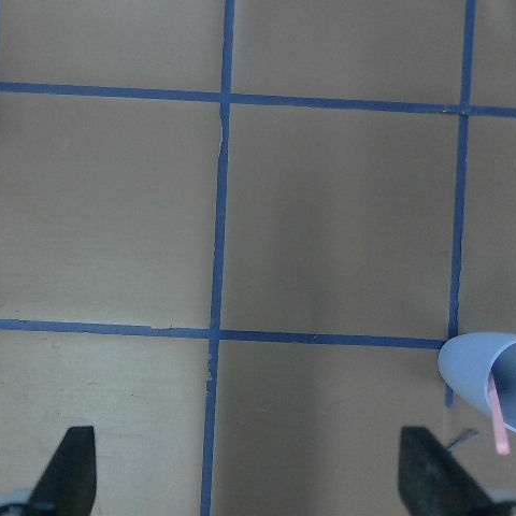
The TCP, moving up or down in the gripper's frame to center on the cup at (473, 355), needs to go 5.6 centimetres down.
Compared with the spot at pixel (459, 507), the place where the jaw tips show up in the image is higher.
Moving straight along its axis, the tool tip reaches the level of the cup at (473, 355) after 27.4 centimetres.
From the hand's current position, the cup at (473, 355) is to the right.
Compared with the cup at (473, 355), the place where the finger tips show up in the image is lower.
